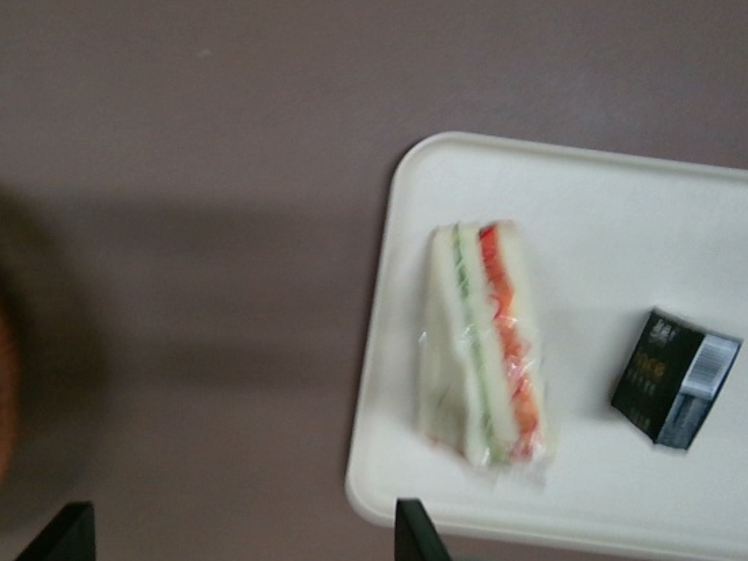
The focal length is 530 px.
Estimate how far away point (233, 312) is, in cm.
35.5
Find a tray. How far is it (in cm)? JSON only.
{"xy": [629, 233], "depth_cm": 33.1}
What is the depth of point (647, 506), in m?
0.374
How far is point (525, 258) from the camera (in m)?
0.337
